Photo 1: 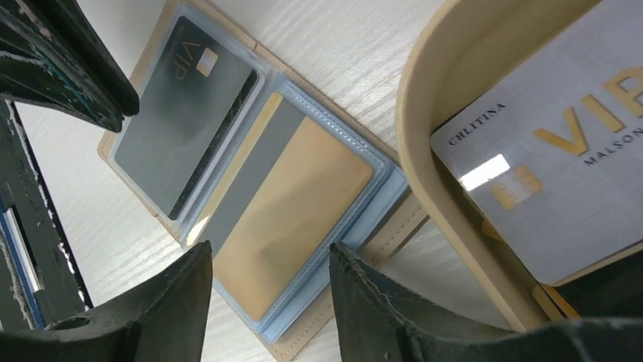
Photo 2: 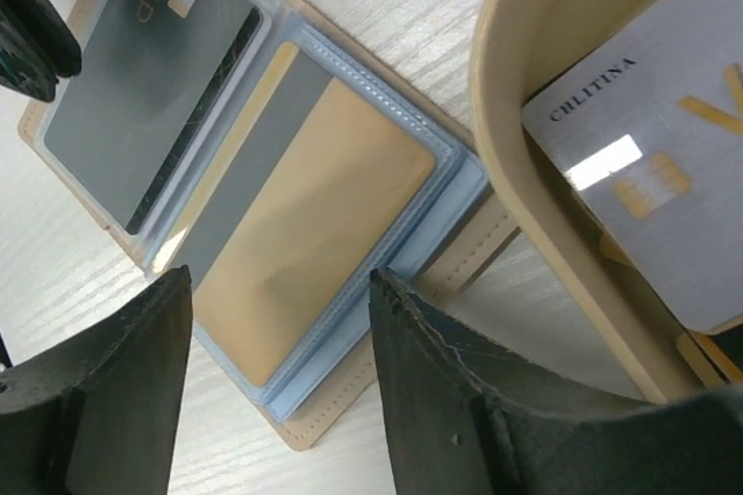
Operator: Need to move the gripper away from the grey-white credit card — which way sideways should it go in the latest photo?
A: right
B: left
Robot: A: right
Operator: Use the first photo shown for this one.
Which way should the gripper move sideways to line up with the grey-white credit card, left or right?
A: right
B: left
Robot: B: left
